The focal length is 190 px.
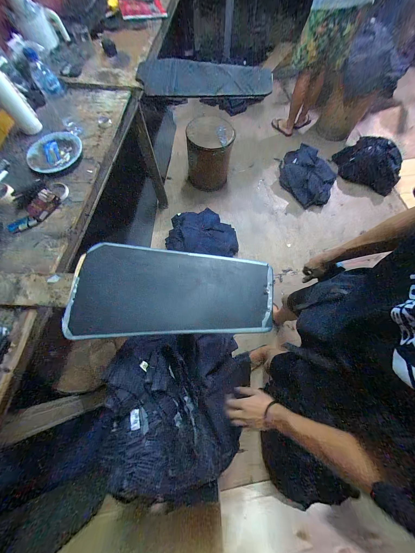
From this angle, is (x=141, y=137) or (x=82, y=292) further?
(x=141, y=137)

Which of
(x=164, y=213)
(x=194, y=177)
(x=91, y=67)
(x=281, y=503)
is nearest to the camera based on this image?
(x=91, y=67)

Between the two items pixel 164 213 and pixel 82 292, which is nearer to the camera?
pixel 82 292

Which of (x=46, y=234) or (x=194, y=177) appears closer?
(x=46, y=234)

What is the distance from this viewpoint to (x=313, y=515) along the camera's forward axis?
0.815 m

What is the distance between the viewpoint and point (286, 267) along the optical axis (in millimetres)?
1497

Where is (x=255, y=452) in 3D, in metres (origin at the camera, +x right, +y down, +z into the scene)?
(0.278, 1.022, 1.110)

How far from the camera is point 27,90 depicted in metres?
0.748

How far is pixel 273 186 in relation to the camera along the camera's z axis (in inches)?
70.81

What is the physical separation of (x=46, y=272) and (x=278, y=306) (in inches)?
49.04

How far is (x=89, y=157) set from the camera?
27.55 inches

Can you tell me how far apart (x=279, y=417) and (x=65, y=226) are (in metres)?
0.791

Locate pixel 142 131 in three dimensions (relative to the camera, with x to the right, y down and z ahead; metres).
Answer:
(-0.377, -0.837, 1.105)

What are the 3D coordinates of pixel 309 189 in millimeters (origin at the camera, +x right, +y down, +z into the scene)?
(1003, -861, 1887)

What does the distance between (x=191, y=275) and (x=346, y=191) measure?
1.974 m

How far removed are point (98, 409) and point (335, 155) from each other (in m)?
2.692

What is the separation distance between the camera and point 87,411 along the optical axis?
18.50 inches

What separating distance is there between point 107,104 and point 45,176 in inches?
17.68

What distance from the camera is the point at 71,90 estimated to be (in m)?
0.766

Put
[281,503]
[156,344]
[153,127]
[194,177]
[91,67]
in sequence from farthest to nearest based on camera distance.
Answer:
[194,177] → [153,127] → [281,503] → [91,67] → [156,344]

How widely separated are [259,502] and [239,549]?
19.6 cm

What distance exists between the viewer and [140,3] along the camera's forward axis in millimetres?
978

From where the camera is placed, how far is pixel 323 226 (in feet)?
5.395
